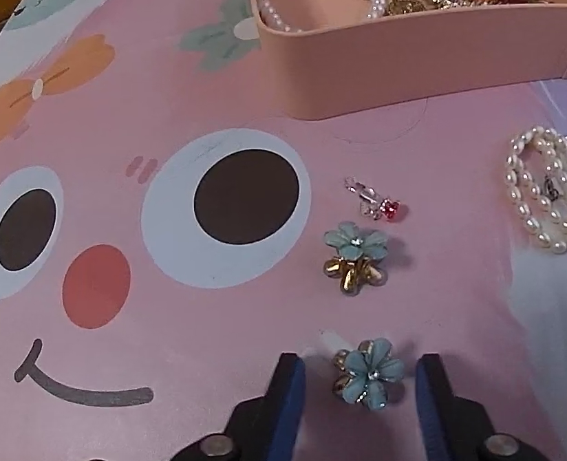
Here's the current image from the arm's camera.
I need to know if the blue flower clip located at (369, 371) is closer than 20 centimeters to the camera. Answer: Yes
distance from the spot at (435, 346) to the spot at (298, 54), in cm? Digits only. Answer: 11.0
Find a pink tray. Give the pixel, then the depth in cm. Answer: (442, 36), 14.0 centimeters
